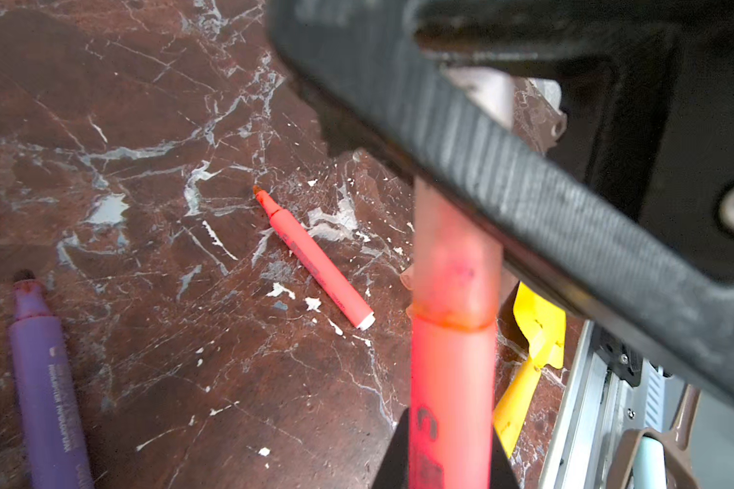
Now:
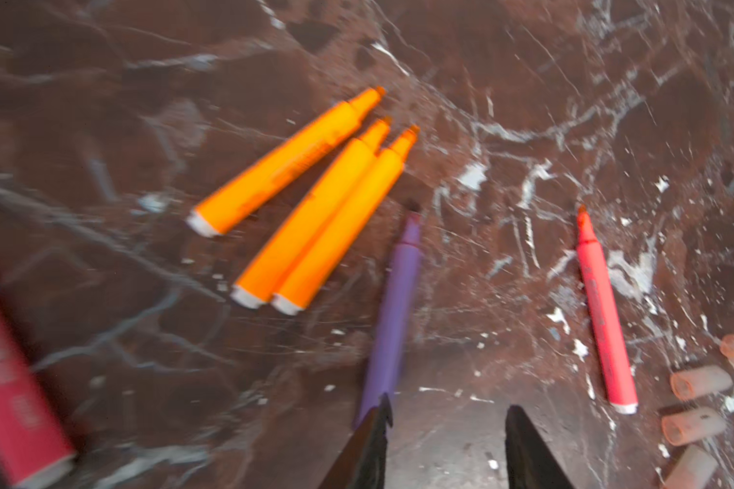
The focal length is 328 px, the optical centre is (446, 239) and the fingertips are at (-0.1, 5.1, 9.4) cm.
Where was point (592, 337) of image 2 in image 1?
[320, 288]
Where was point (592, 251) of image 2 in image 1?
[280, 220]
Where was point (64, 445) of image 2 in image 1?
out of view
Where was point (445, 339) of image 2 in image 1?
[149, 383]
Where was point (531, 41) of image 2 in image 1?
[129, 54]
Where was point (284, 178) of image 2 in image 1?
out of view
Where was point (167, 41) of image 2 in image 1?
out of view
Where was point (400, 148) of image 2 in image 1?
out of view
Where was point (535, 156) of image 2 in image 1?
[188, 163]
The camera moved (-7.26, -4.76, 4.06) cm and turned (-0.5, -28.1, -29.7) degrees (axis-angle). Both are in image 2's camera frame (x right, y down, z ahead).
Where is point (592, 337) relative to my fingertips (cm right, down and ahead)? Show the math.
In image 1: (320, 288)
Lens distortion: small
Corrected for the turn = (320, 288) rotated by (0.5, 28.1, 29.7) degrees = (474, 257)
Parallax in x = 474 - 592 = -118 px
Pixels from centre = 474 - 446 = 28 px
Depth = (focal length * move right - pixels from centre * move ahead) / parallax = (328 * (-7.26) - 28 * 4.06) / (-118) = (-2381.28 - 113.68) / (-118) = -2494.96 / (-118) = 21.1 cm
Right of the camera ≈ 9.4 cm
Down from the camera ≈ 6.0 cm
From the fingertips = (right, down, depth) - fingertips = (9.4, 6.0, 21.1) - (-0.1, 5.1, 9.4) = (9.5, 0.9, 11.7) cm
Between the fingers? no
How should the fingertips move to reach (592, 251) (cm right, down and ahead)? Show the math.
In image 1: (280, 220)
Lens distortion: small
Corrected for the turn = (280, 220) rotated by (0.5, 28.1, 29.7) degrees = (475, 186)
Parallax in x = 475 - 592 = -117 px
Pixels from centre = 475 - 446 = 29 px
Depth = (focal length * move right - pixels from centre * move ahead) / parallax = (328 * (-7.26) - 29 * 4.06) / (-117) = (-2381.28 - 117.74) / (-117) = -2499.02 / (-117) = 21.4 cm
Right of the camera = (x - centre x) * depth / focal length = (592 - 446) * 21.4 / 328 = 9.5 cm
Down from the camera = (y - centre y) * depth / focal length = (251 - 239) * 21.4 / 328 = 0.8 cm
From the fingertips = (right, down, depth) - fingertips = (9.5, 0.8, 21.4) - (-0.1, 5.1, 9.4) = (9.6, -4.3, 12.0) cm
Between the fingers? no
